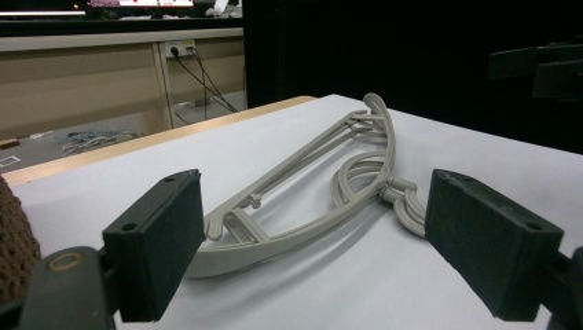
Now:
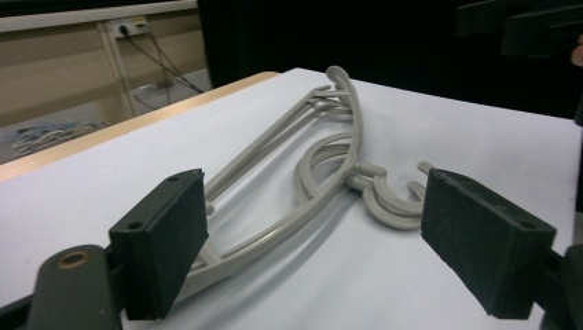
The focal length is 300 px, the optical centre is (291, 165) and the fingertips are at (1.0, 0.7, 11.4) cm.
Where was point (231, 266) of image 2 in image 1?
[279, 246]
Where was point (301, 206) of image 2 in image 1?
[338, 208]
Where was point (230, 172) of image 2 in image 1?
[274, 176]
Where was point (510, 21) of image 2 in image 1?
[540, 68]
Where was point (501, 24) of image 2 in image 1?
[532, 70]
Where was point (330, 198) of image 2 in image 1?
[363, 206]
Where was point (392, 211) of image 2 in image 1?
[421, 222]
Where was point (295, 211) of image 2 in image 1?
[331, 212]
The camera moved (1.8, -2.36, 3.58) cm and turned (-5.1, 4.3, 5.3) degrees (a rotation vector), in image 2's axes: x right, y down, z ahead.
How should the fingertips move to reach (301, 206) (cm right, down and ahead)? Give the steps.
In image 1: (338, 208)
Lens distortion: small
Corrected for the turn = (338, 208) rotated by (5.1, -4.3, -5.3) degrees = (317, 177)
Shift in y = 177 - 206 = -29 px
Pixels from centre = 177 - 165 = 12 px
Depth = (focal length · move down - pixels from centre · move ahead) / shift = (300 · (-2.36) - 12 · 3.58) / (-29) = (-708 - 42.96) / (-29) = -750.96 / (-29) = 25.9 cm
Right of the camera = (x - centre x) · depth / focal length = (301 - 291) · 25.9 / 300 = 0.9 cm
Down from the camera = (y - centre y) · depth / focal length = (206 - 165) · 25.9 / 300 = 3.5 cm
Offset = (right, down, depth) - fingertips = (0.9, 3.5, 25.9) - (1.0, 0.7, 11.4) = (-0.1, 2.8, 14.5) cm
Would closing now pinch that exact spot? no
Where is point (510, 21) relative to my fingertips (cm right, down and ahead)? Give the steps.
In image 1: (540, 68)
Lens distortion: too large to triangulate
Estimated depth ≈ 18.8 cm
Right of the camera ≈ 13.9 cm
Down from the camera ≈ -9.2 cm
Offset = (right, down, depth) - fingertips = (13.9, -9.2, 18.8) - (1.0, 0.7, 11.4) = (12.9, -9.9, 7.4) cm
Would closing now pinch that exact spot? no
